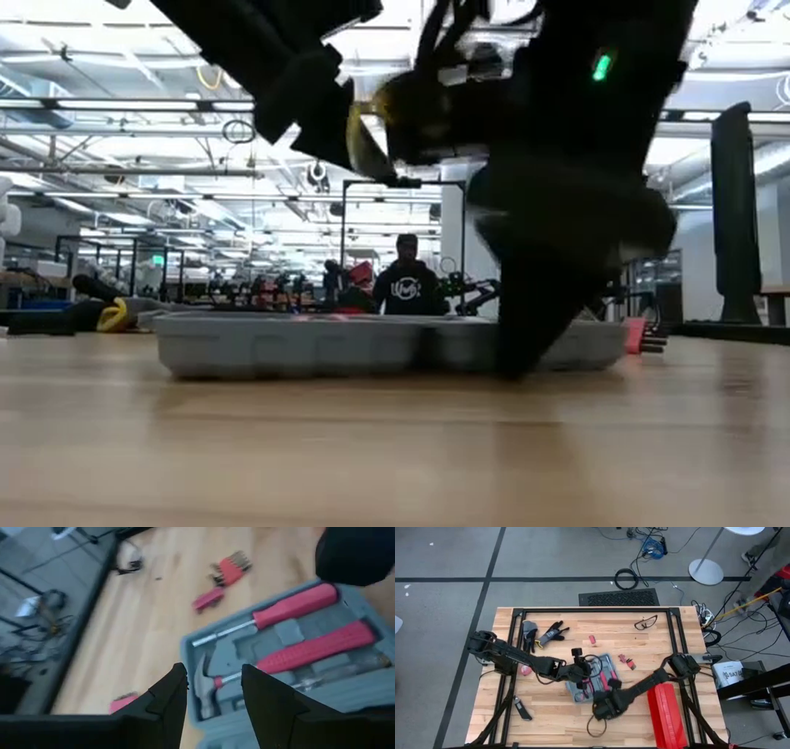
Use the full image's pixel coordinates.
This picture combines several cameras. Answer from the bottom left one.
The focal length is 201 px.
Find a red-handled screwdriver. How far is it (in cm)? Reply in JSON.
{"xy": [271, 616], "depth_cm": 22.5}
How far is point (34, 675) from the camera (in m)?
2.04
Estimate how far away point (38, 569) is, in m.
3.48
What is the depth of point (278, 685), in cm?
7.8
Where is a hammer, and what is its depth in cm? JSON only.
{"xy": [206, 688], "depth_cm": 22.5}
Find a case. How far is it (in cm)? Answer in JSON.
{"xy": [289, 632], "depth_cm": 21.5}
